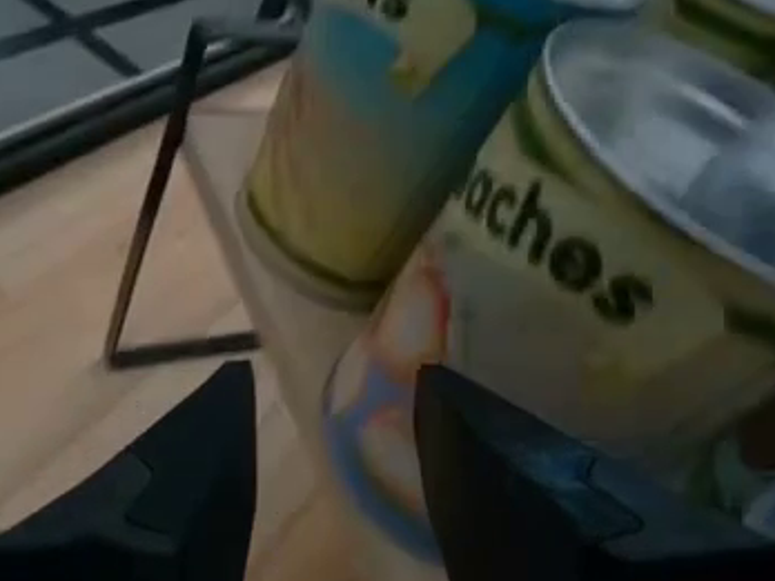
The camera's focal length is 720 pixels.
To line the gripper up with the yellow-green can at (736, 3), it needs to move 10 cm to the right.
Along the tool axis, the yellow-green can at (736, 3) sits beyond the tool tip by 10 cm.
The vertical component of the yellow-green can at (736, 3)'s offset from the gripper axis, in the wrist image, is 6 cm up.
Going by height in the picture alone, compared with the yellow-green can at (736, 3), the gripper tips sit lower.
